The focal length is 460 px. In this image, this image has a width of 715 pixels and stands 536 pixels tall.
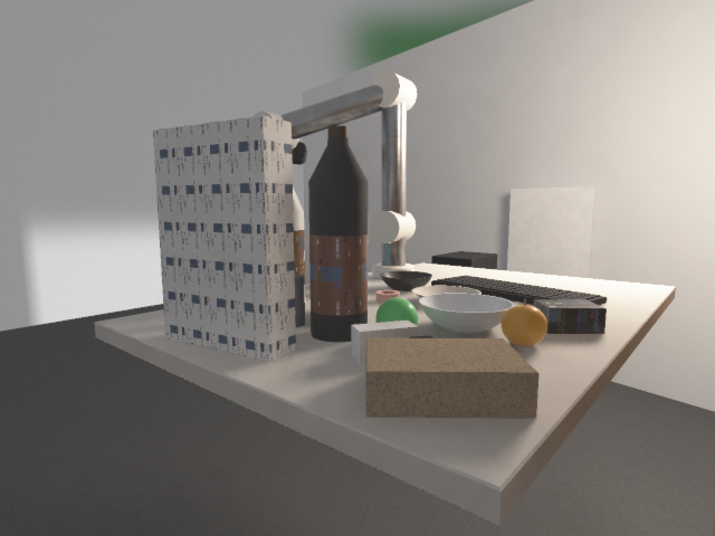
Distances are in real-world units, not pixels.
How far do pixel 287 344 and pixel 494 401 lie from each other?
288mm

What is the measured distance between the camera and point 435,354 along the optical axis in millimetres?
471

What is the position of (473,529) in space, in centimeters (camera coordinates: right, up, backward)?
(40.0, -90.7, -157.7)

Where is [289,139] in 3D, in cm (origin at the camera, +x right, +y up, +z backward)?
(-8.7, 16.5, -58.4)

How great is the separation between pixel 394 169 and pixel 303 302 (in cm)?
57.2

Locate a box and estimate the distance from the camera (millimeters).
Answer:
[448, 379], 423 millimeters

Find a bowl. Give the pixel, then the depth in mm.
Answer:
(465,304), 802 mm

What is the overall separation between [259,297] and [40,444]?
87.47 inches

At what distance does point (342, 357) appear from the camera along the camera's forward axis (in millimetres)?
597

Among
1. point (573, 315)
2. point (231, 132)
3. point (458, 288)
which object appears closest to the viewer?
point (231, 132)

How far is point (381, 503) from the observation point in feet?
5.643

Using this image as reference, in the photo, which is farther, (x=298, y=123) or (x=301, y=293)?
(x=298, y=123)

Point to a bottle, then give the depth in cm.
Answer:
(337, 241), 64.4 cm

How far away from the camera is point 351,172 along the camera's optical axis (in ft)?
2.108

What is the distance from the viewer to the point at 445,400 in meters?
0.426

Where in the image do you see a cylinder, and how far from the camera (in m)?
(299, 300), 0.742 m

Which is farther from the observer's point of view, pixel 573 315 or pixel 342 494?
pixel 342 494

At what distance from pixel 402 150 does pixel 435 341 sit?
77.8cm

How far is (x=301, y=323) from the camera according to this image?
74.8 centimetres

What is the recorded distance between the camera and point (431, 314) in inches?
27.76

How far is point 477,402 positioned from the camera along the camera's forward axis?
425 millimetres
